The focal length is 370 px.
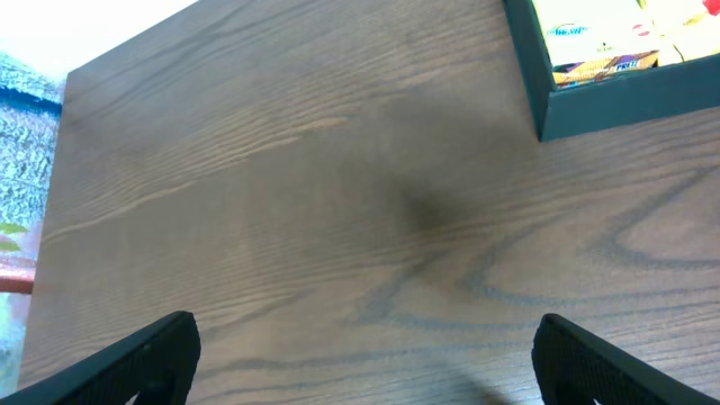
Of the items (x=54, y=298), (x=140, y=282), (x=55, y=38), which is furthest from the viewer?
(x=55, y=38)

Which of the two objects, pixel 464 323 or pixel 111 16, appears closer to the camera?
pixel 464 323

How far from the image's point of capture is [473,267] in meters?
0.327

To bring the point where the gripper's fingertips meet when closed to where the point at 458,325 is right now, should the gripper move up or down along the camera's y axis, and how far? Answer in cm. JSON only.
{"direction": "down", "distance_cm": 7.3}

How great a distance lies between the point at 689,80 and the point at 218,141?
19.10 inches

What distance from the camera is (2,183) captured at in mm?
534

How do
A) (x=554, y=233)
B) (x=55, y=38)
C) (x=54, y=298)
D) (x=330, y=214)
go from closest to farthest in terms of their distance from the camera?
(x=554, y=233) < (x=330, y=214) < (x=54, y=298) < (x=55, y=38)

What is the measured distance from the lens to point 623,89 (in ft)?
0.892

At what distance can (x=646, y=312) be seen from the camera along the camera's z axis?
27.4cm

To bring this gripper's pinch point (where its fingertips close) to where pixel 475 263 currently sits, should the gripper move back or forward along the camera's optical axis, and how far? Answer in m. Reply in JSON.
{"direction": "forward", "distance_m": 0.232}

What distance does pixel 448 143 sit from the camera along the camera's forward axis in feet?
1.222

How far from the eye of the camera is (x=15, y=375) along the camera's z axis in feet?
1.591

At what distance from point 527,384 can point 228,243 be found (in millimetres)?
333

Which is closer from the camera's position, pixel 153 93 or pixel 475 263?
pixel 475 263

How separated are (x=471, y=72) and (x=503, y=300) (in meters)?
0.237

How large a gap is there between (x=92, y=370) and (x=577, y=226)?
0.336 metres

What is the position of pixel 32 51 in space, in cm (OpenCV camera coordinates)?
(-56.5, -25.8, 61.6)

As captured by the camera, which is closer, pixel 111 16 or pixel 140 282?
pixel 140 282

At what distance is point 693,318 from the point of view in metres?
0.264

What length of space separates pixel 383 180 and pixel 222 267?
21.1 cm

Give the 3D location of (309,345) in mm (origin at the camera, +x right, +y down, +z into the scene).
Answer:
(-53, 139, 356)

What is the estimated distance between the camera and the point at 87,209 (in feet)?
1.751

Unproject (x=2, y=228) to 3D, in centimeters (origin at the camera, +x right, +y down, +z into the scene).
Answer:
(-52.0, 3.7, 52.1)

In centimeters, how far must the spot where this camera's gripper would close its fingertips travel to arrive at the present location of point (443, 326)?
24.7

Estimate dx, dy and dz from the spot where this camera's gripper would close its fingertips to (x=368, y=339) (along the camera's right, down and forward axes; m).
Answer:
(0.005, 0.093, 0.243)

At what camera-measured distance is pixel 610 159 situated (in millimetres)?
316

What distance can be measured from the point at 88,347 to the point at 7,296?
16.9 cm
